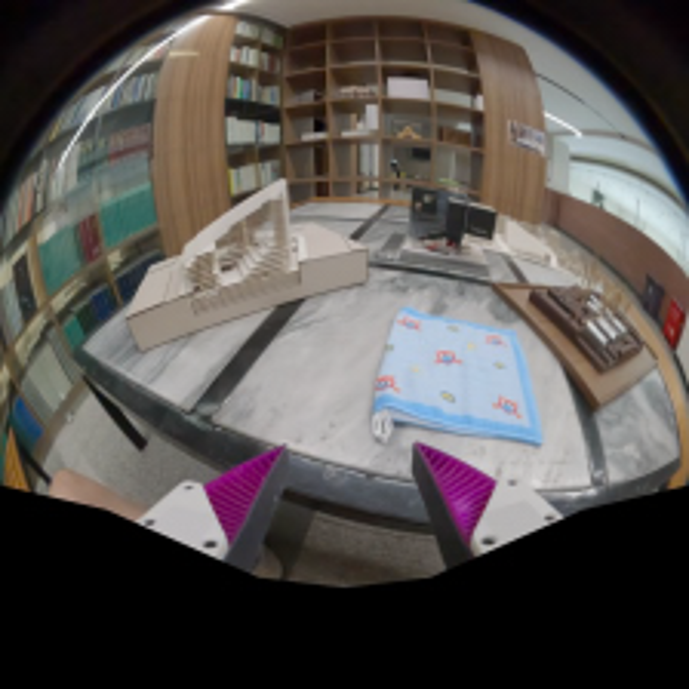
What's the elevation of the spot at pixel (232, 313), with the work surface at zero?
About 0.016 m
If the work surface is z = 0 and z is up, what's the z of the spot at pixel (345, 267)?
About 0.051 m
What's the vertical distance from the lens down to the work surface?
About 0.286 m
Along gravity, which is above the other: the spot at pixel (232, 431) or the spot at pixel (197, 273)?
The spot at pixel (197, 273)
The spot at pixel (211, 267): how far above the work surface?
About 0.122 m
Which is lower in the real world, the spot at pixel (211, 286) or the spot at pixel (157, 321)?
The spot at pixel (157, 321)
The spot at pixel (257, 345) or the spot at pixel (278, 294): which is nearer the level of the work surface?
The spot at pixel (257, 345)
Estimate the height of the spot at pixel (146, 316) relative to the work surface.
About 0.074 m
